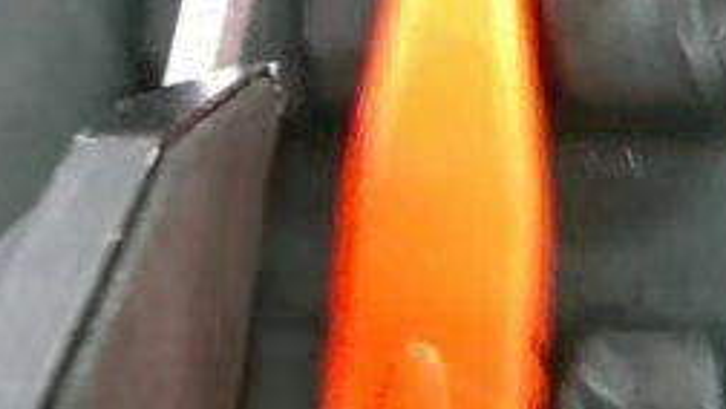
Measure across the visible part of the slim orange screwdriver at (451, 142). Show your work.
Actual size ~ 1.7 cm
Edge pixels: (349, 137), (550, 147)
Apparent size = sqrt((550 - 349)**2 + (147 - 137)**2) = 201 px
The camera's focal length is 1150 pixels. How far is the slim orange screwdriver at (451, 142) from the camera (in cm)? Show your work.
Depth = focal length * actual size / apparent size = 1150 * 1.7 / 201 = 9.7 cm
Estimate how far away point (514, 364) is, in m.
0.089
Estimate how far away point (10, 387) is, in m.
0.061
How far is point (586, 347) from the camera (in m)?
0.096
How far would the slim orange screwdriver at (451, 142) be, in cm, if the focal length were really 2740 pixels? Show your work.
Depth = focal length * actual size / apparent size = 2740 * 1.7 / 201 = 23.2 cm
